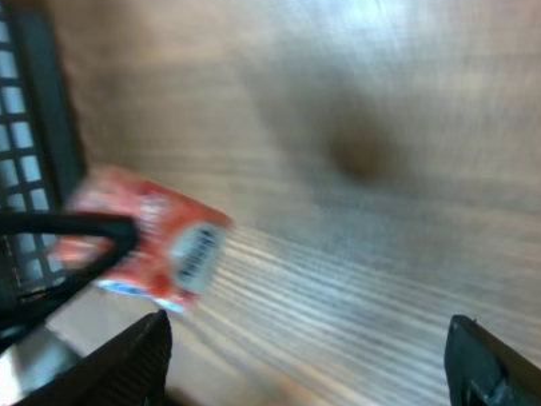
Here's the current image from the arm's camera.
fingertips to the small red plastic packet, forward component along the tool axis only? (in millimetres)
Something like 101 millimetres.
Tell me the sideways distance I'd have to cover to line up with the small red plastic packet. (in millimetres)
70 millimetres to the left, roughly.
